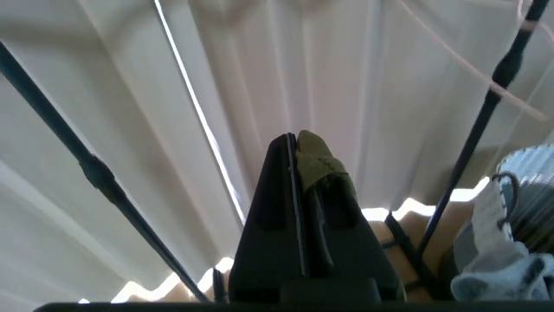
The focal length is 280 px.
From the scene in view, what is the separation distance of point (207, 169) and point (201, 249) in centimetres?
42.6

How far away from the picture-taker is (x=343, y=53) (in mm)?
614

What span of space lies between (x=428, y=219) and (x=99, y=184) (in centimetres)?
118.9

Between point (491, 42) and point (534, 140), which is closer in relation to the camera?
point (491, 42)

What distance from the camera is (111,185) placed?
46.2 centimetres

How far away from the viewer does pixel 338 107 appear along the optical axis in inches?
28.22

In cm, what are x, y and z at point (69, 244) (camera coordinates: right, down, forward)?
(-63.6, 28.4, 87.5)

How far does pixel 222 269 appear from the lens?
1151 millimetres

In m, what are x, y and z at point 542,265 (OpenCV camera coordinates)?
(0.508, 0.211, 0.526)

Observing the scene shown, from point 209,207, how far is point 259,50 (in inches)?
20.10

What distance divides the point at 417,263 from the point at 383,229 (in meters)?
0.181

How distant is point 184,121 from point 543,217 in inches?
45.61

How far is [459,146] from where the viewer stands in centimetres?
93.2

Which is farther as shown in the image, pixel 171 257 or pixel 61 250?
pixel 61 250

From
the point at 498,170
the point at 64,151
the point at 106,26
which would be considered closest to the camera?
the point at 106,26

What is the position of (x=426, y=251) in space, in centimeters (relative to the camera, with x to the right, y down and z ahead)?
(58.9, 37.6, 107.5)

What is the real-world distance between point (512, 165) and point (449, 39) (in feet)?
1.510

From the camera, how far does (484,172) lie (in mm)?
1074

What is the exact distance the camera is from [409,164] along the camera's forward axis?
3.153 ft

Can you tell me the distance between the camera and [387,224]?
46.43 inches

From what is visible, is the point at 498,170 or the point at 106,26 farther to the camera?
the point at 498,170

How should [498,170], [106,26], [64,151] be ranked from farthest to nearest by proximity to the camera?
[498,170]
[64,151]
[106,26]

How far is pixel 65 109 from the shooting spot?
52.0cm
